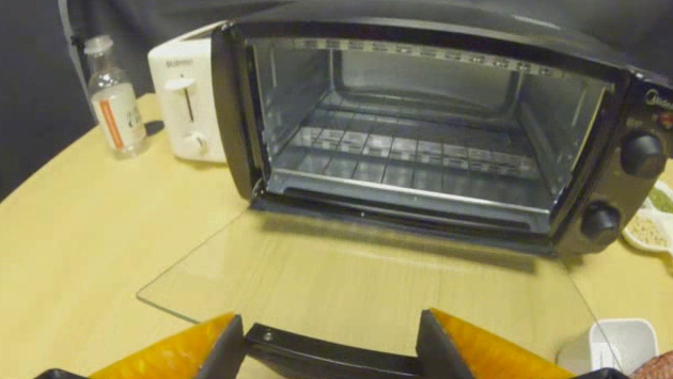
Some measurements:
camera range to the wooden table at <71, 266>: 27 centimetres
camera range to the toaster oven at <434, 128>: 40 centimetres
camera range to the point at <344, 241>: 31 centimetres
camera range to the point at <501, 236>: 28 centimetres
